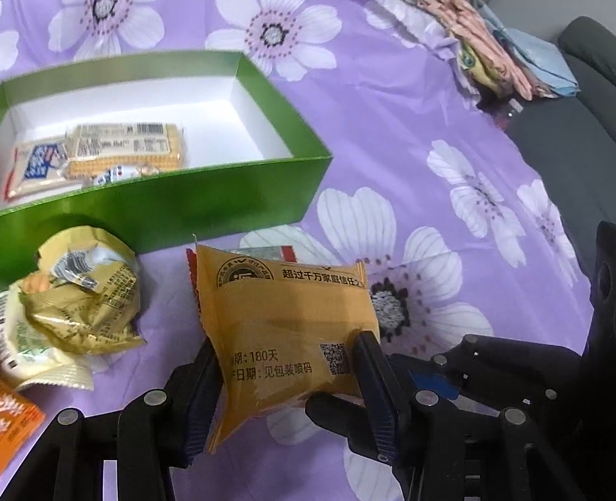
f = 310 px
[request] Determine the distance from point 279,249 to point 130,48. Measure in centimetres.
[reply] 44.3 cm
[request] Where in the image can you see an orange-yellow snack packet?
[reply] 283,331
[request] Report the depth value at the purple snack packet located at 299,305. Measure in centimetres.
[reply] No purple snack packet in this image
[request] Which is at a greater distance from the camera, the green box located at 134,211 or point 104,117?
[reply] Point 104,117
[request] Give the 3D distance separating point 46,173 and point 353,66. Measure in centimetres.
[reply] 51.2 cm
